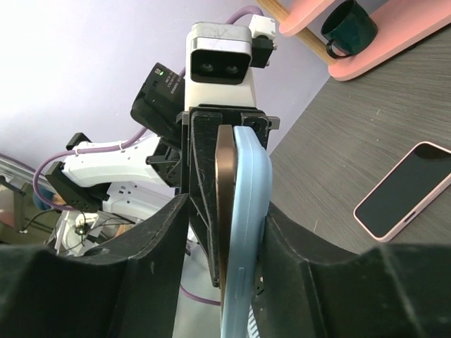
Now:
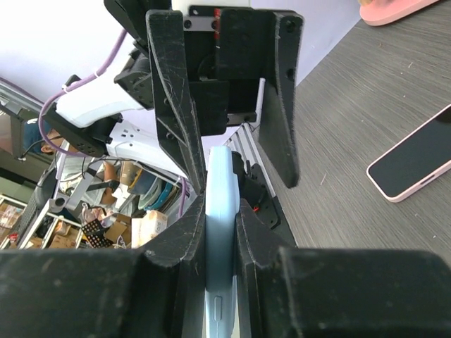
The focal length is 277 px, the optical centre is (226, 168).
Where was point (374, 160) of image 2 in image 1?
[359, 202]
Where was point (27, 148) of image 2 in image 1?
[29, 220]
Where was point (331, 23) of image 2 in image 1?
[306, 81]
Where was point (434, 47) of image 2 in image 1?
[395, 95]
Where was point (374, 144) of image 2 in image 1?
[357, 186]
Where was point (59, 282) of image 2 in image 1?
on the gripper
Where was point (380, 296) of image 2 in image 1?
on the gripper
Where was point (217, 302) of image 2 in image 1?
moved
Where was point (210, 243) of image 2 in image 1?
moved
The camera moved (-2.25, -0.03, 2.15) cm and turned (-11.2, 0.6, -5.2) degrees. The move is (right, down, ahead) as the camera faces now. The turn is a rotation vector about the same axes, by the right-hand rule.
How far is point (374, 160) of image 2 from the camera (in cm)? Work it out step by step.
Match in image 1: (359, 202)
Lens distortion: small
Corrected for the turn = (359, 202) rotated by (11.2, -0.6, 5.2) degrees = (353, 159)
Disparity in x = 353 - 374 = -21 px
Pixels from centre = 353 - 226 = 127 px
Depth = (focal length * move right - pixels from centre * move ahead) / disparity = (277 * (-2.25) - 127 * 2.15) / (-21) = (-623.25 - 273.05) / (-21) = -896.3 / (-21) = 42.7 cm
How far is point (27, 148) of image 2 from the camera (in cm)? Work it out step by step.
Match in image 1: (29, 220)
Lens distortion: small
Corrected for the turn = (29, 220) rotated by (11.2, -0.6, 5.2) degrees = (25, 147)
Disparity in x = 25 - 27 = -2 px, too small to triangulate
Depth ≈ 78.5 cm
